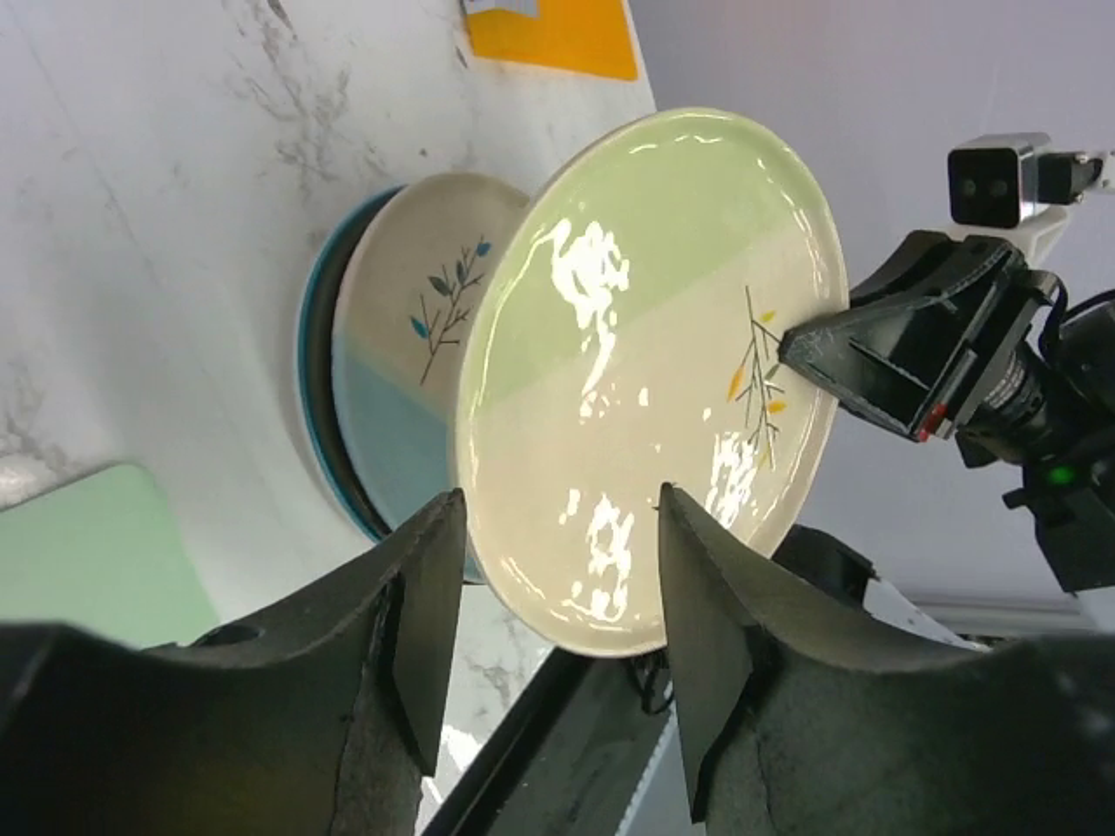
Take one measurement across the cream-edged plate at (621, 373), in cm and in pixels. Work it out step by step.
True size ≈ 19.3 cm
Edges: (581, 652), (717, 112)
Size in the image = √((717 - 581)² + (652 - 112)²) = 557 px
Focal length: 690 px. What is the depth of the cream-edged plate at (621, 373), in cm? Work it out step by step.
Depth = focal length × true size / size in the image = 690 × 19.3 / 557 = 23.9 cm
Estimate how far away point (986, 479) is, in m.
0.725
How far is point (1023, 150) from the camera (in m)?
0.316
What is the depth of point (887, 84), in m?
0.594
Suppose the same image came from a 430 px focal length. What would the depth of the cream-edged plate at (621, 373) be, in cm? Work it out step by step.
Depth = focal length × true size / size in the image = 430 × 19.3 / 557 = 14.9 cm
